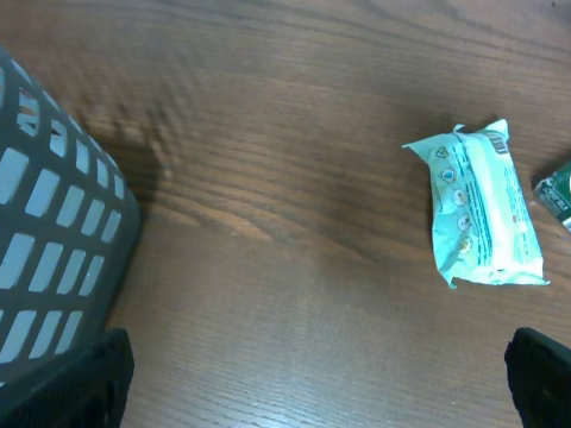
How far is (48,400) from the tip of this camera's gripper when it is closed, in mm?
55

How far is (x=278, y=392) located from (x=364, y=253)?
4.57 inches

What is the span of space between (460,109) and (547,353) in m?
0.276

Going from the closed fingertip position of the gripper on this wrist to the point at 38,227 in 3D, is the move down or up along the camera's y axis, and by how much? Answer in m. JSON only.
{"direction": "up", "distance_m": 0.027}

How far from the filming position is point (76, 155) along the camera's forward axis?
0.733 feet

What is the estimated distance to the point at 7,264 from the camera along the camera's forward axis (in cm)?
19.0

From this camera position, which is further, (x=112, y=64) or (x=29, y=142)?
(x=112, y=64)

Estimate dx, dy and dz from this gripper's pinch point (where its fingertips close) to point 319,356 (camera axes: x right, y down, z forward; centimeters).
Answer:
(1.8, 6.7, 17.8)

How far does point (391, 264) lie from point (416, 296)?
0.095 feet

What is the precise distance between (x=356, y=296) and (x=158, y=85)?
0.843ft

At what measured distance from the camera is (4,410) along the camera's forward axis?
67 millimetres

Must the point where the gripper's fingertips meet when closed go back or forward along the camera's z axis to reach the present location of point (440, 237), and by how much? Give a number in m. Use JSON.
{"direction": "forward", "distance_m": 0.161}

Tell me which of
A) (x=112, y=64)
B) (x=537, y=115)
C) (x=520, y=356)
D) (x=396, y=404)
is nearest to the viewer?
(x=520, y=356)

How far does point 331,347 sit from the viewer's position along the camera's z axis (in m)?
0.273

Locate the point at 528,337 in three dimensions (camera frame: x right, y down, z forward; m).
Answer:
(0.054, 0.028, 0.081)

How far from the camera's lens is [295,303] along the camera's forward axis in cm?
28.6

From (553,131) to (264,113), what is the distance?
0.236 metres

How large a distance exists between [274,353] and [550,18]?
1.196 ft

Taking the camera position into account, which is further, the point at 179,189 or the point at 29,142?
the point at 179,189

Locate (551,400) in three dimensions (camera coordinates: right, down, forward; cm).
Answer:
(5.1, 3.6, 7.0)

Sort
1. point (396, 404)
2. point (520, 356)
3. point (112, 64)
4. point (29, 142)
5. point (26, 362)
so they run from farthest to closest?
point (112, 64) > point (396, 404) > point (26, 362) > point (29, 142) > point (520, 356)

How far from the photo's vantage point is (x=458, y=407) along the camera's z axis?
24.8 centimetres

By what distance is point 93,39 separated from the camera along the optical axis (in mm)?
389

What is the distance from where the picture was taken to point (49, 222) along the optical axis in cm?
20.9

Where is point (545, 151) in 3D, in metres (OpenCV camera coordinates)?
(0.204, -0.049, 0.286)

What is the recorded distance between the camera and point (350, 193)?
0.994ft

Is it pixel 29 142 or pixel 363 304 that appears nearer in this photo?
pixel 29 142
